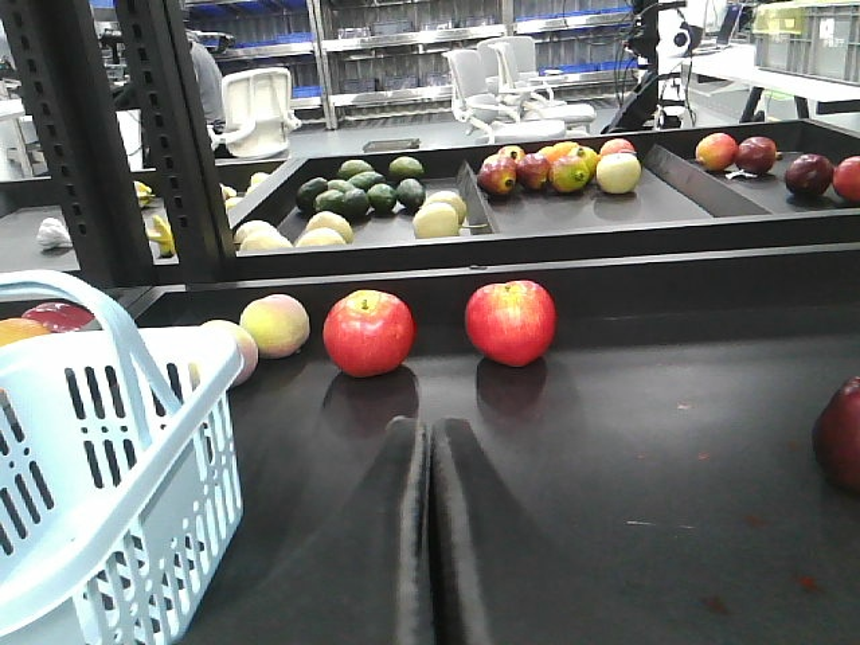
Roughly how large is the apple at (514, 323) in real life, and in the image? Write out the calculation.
Physical size ≈ 9.7 cm
Opposite edges: (466, 330), (555, 319)
Size in pixels = sqrt((555 - 466)^2 + (330 - 319)^2) = 90 px
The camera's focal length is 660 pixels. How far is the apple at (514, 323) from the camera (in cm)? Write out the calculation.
Depth = focal length * physical size / size in pixels = 660 * 9.7 / 90 = 71.1 cm
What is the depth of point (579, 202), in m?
1.31
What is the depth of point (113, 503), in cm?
32.0
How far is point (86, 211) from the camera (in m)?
0.84
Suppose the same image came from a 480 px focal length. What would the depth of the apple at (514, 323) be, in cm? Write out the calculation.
Depth = focal length * physical size / size in pixels = 480 * 9.7 / 90 = 51.7 cm
